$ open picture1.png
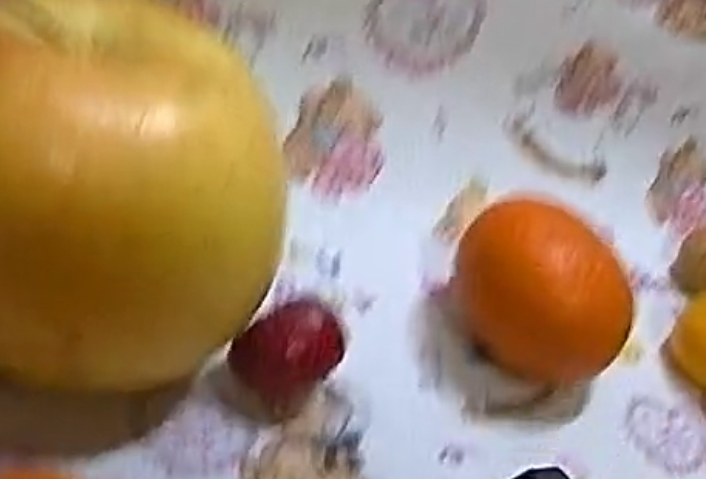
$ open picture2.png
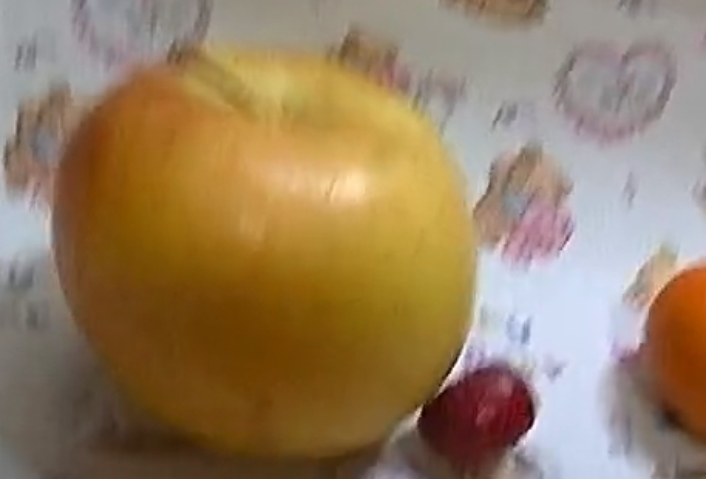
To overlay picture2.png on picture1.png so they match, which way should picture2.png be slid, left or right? left
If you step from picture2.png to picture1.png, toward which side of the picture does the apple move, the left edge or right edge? left edge
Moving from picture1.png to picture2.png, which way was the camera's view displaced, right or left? left
